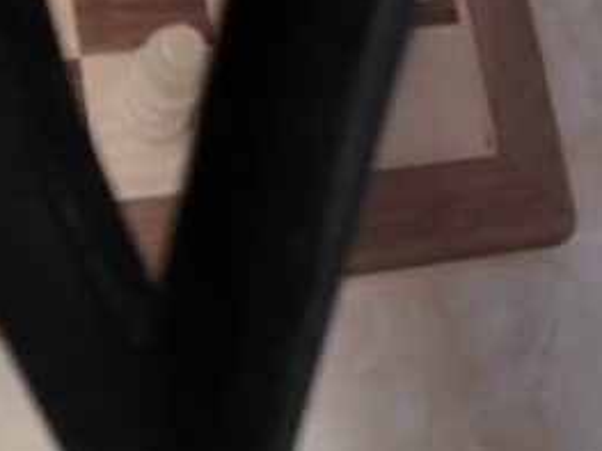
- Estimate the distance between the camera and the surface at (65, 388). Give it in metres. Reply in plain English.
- Roughly 0.089 metres.
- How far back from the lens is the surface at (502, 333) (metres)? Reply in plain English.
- Roughly 0.295 metres.
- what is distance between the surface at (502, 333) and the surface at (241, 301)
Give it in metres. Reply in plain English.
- About 0.222 metres.
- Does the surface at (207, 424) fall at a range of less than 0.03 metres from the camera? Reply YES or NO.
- NO
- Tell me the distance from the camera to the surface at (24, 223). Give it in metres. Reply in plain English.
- Maybe 0.088 metres.
